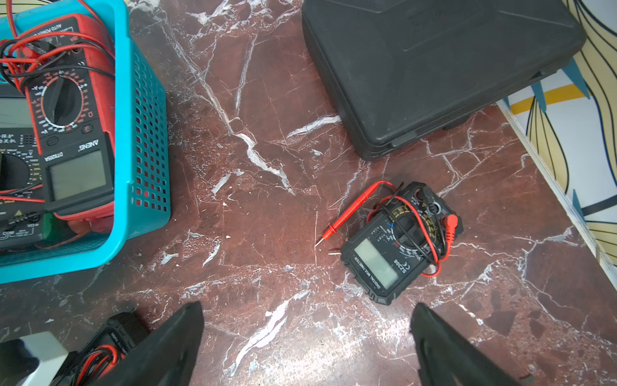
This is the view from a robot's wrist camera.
(1) After flipping this image so left swaps with right, is the basket located at (142, 211) on the left or right?
Solution: Right.
(2) To bring the red-cased multimeter located at (69, 95) to the middle of the view, should the image content be dragged left or right?
Solution: Right.
